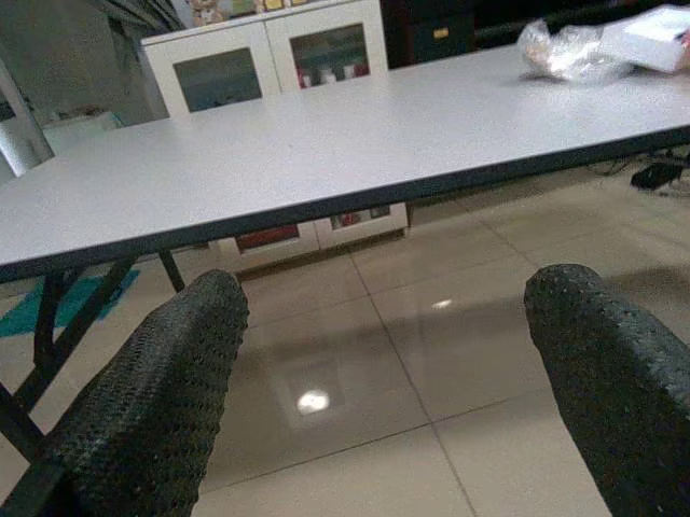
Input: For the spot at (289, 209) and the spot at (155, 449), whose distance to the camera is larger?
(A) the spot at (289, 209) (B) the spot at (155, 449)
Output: (A) the spot at (289, 209)
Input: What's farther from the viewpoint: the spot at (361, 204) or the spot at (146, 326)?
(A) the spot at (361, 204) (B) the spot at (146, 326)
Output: (A) the spot at (361, 204)
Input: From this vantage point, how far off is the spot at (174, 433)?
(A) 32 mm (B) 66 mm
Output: (B) 66 mm
